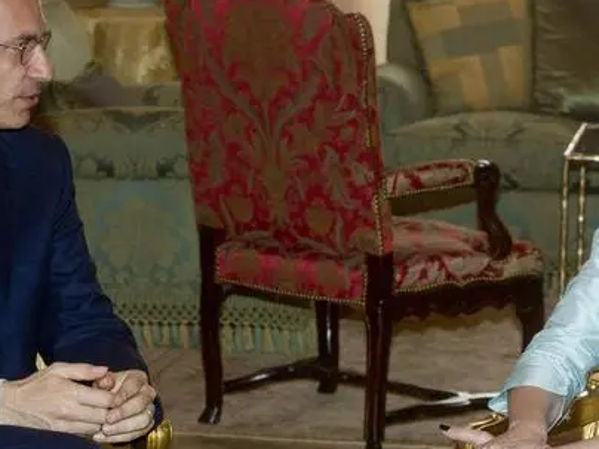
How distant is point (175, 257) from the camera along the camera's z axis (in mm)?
5696

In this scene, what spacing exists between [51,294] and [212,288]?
2036 millimetres

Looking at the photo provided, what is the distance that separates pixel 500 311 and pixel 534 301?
1.51m

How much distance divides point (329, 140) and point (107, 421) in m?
1.96

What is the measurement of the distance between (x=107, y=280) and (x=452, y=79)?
88.1 inches

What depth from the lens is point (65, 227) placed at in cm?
301

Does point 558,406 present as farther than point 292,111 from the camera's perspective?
No

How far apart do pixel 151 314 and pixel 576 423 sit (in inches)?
119

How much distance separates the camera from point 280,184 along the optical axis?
186 inches

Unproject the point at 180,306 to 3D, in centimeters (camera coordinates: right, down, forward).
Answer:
(-36, 25, 575)

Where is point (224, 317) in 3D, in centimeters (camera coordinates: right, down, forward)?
(-23, 28, 575)

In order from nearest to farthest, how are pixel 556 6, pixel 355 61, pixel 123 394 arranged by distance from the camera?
1. pixel 123 394
2. pixel 355 61
3. pixel 556 6

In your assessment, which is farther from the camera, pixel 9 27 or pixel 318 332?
pixel 318 332

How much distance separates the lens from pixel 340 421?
16.7ft

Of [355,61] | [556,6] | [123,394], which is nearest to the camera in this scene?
[123,394]

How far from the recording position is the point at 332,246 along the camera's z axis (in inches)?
185

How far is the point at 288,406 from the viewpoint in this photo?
17.2 ft

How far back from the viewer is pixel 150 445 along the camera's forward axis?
9.19 ft

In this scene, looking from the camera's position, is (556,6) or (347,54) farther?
(556,6)

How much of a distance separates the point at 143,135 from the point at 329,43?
1.28m

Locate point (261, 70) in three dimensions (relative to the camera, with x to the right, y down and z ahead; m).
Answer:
(-0.09, -0.38, 4.64)

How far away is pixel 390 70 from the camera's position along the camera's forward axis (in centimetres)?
752

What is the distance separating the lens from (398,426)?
198 inches
